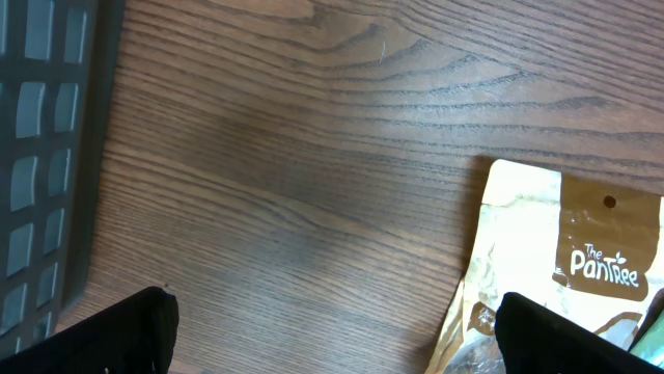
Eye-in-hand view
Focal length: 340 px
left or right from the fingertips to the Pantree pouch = right
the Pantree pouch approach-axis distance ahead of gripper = 85 millimetres
